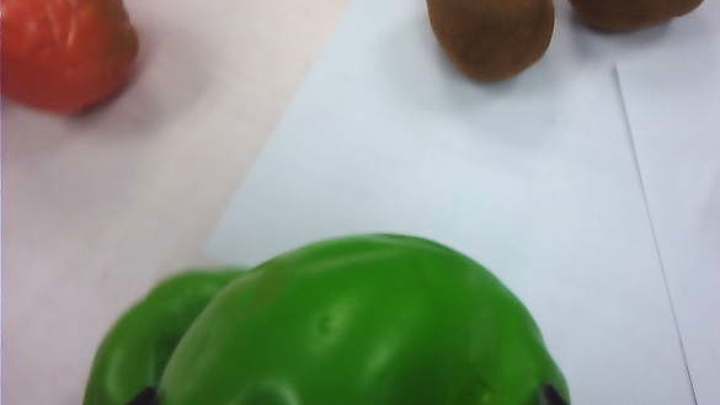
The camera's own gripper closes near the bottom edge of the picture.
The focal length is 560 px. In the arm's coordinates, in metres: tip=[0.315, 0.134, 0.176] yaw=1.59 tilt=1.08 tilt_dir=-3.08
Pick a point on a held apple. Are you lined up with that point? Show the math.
Held apple: pixel (357, 363)
Going straight down, the gripper lands at: (348, 395)
Offset right in the picture ≈ 0.004 m
Offset up in the picture ≈ 0.001 m
Picture right, in the arm's axes = (cos(yaw), sin(yaw)) = (cos(1.59), sin(1.59)) = (-0.019, 1.000)
Picture up, in the arm's axes = (-sin(yaw), cos(yaw)) = (-1.000, -0.019)
Move = offset right × picture right + offset up × picture up = 0.004 × (-0.019, 1.000) + 0.001 × (-1.000, -0.019) = (-0.001, 0.004) m
Target = tip + move = (0.315, 0.134) + (-0.001, 0.004) = (0.314, 0.138) m
Length of the move = √((-0.001)² + 0.004²) = 0.004 m
Lined up (within 0.02 m)? 0.004 < 0.02, so yes
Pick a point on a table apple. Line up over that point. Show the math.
Table apple: pixel (136, 346)
Going straight down, the gripper lands at: (348, 395)
Offset right in the picture ≈ -0.083 m
Offset up in the picture ≈ 0.026 m
Picture right, in the arm's axes = (cos(yaw), sin(yaw)) = (cos(1.59), sin(1.59)) = (-0.019, 1.000)
Picture up, in the arm's axes = (-sin(yaw), cos(yaw)) = (-1.000, -0.019)
Move = offset right × picture right + offset up × picture up = -0.083 × (-0.019, 1.000) + 0.026 × (-1.000, -0.019) = (-0.024, -0.083) m
Target = tip + move = (0.315, 0.134) + (-0.024, -0.083) = (0.291, 0.051) m
Length of the move = √((-0.024)² + (-0.083)²) = 0.086 m
Lined up to begin with (within 0.02 m)? 0.086 ≥ 0.02, so no
